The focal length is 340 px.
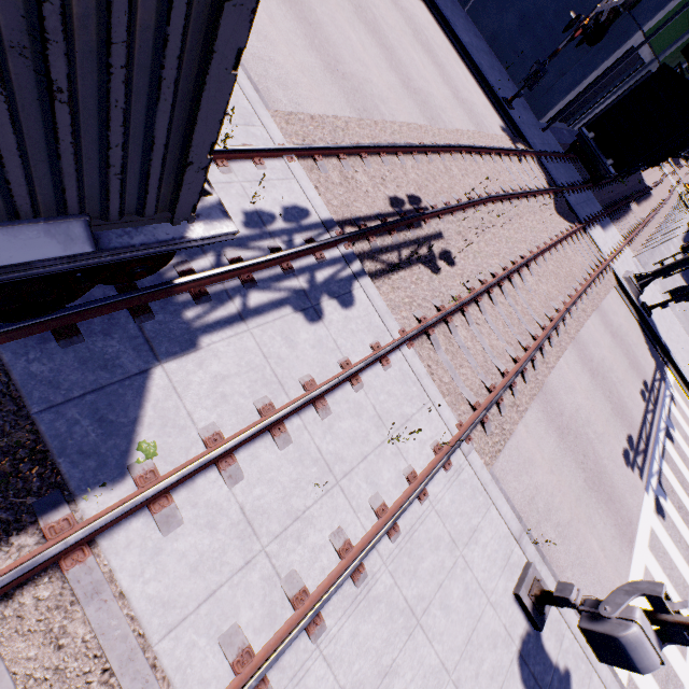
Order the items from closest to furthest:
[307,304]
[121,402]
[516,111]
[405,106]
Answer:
[121,402] < [307,304] < [405,106] < [516,111]

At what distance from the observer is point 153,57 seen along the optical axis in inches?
78.1

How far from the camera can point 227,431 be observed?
14.1 ft

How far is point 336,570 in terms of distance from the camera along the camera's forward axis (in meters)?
4.31

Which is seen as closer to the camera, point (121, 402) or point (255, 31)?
point (121, 402)

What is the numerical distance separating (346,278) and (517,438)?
5.36m

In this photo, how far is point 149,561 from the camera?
3434 mm

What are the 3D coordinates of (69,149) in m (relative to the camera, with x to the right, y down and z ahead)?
(-1.73, -1.23, 2.17)

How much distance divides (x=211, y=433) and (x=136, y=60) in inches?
137

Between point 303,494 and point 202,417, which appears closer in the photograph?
point 202,417

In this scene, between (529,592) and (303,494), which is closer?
(303,494)

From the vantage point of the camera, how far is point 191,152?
264 cm

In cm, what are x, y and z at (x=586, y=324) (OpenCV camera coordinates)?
(890, -73, 1268)

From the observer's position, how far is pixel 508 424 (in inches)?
303

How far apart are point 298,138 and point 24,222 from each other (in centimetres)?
619

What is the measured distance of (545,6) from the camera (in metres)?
18.0

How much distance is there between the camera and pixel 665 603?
14.6 feet

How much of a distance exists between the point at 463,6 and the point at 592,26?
29.5 feet

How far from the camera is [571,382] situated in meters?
10.3

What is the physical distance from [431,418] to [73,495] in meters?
5.12

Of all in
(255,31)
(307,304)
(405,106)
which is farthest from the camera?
(405,106)

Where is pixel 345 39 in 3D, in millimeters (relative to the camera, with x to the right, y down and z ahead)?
(17, -9655, 10898)

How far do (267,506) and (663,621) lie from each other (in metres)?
5.32
